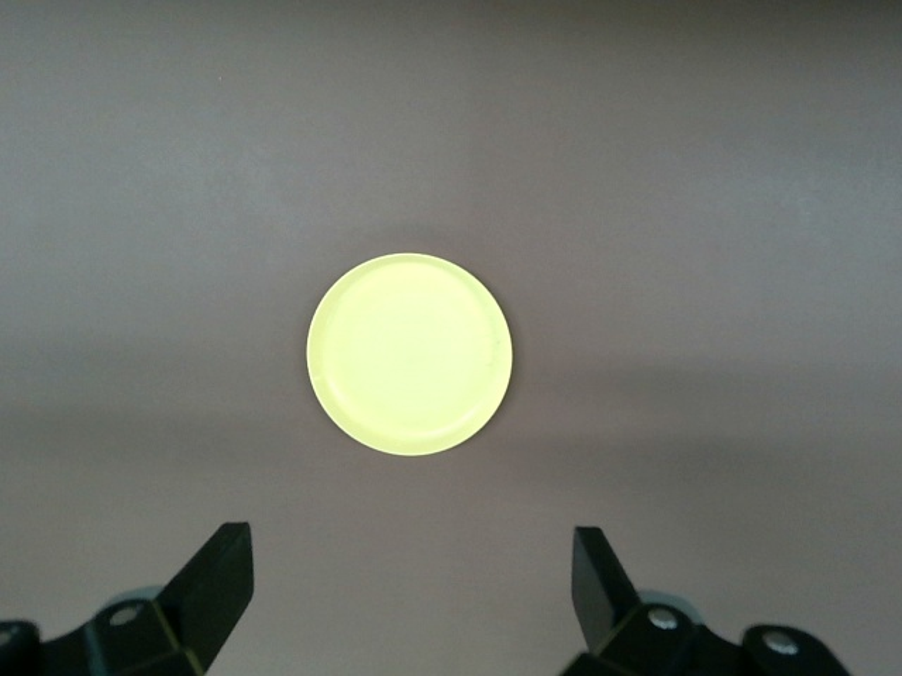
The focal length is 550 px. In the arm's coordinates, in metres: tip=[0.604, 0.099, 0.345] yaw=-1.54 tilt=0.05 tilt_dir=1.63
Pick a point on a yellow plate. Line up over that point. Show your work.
Yellow plate: at (409, 341)
Spot straight below the gripper: (456, 361)
Offset right in the picture ≈ -0.042 m
Offset up in the picture ≈ 0.018 m
Picture right, in the arm's axes = (cos(yaw), sin(yaw)) = (cos(-1.54), sin(-1.54)) = (0.031, -1.000)
Picture up, in the arm's axes = (-sin(yaw), cos(yaw)) = (1.000, 0.031)
Move = offset right × picture right + offset up × picture up = -0.042 × (0.031, -1.000) + 0.018 × (1.000, 0.031) = (0.017, 0.043) m
Goal = tip + move = (0.604, 0.099) + (0.017, 0.043) = (0.621, 0.142) m
Length of the move = √(0.017² + 0.043²) = 0.046 m
Lined up to begin with (within 0.02 m)? 0.046 ≥ 0.02, so no
